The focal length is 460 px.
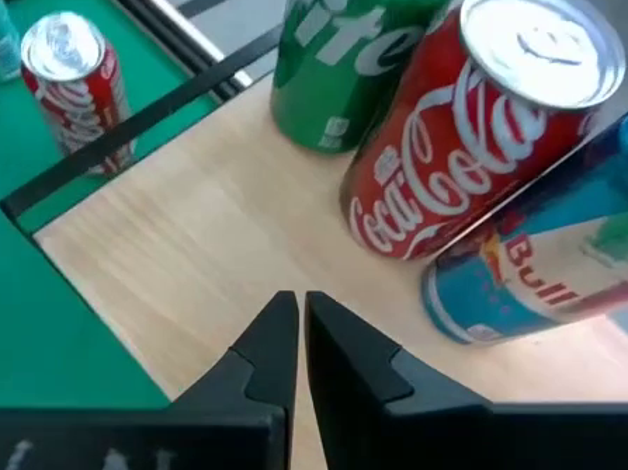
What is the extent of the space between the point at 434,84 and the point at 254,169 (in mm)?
120

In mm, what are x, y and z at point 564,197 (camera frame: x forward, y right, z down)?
(151, 78, -12)

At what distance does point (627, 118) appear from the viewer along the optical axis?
0.447 ft

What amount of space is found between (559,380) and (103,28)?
0.483 metres

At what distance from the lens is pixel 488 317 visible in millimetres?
199

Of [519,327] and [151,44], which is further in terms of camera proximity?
[151,44]

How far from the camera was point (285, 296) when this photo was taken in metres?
0.102

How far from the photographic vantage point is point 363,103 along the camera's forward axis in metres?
0.214

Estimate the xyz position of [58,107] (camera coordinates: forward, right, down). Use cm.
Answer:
(28.6, -17.0, -8.5)

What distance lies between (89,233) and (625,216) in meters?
0.211

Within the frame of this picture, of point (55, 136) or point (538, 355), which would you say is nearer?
point (538, 355)

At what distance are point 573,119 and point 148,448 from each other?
0.154m

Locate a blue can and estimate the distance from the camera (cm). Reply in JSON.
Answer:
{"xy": [569, 254], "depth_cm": 15.1}

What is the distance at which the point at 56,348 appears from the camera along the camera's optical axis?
0.320 m

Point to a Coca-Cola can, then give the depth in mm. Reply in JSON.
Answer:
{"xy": [468, 139], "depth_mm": 153}

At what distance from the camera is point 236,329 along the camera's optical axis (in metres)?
0.213

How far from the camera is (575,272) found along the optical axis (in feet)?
0.502

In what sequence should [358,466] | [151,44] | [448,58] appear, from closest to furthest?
1. [358,466]
2. [448,58]
3. [151,44]

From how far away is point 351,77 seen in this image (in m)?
0.198

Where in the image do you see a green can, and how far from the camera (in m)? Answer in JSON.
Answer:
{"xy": [342, 56], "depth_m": 0.189}
